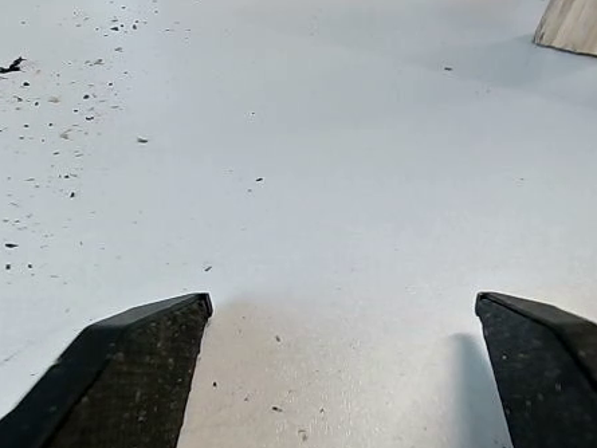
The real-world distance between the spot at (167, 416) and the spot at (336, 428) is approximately 3.6 centimeters.
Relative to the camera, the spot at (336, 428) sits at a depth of 8.6 centimeters.
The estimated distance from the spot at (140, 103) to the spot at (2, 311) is 10.3 centimeters.
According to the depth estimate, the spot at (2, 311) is 11.1 centimeters from the camera.
